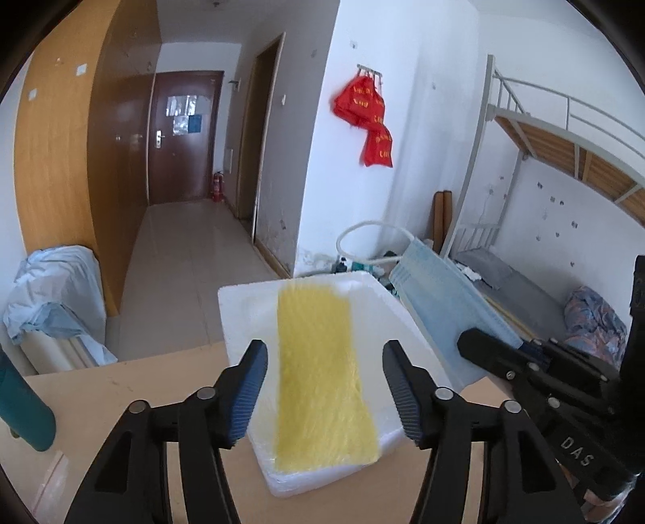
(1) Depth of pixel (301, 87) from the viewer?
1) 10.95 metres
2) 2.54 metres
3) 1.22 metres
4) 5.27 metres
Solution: 3) 1.22 metres
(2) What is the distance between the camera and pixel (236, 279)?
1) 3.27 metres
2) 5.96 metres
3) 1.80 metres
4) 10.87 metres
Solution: 3) 1.80 metres
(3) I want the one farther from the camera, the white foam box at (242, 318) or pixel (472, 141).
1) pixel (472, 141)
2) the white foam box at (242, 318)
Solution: 1) pixel (472, 141)
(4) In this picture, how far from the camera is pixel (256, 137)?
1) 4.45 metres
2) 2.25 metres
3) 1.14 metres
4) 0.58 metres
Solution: 2) 2.25 metres
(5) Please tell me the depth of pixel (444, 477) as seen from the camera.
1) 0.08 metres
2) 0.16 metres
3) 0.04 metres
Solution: 3) 0.04 metres
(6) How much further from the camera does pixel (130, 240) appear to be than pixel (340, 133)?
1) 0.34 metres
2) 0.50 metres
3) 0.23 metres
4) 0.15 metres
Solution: 2) 0.50 metres
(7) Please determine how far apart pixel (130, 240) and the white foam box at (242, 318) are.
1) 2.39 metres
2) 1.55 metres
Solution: 1) 2.39 metres
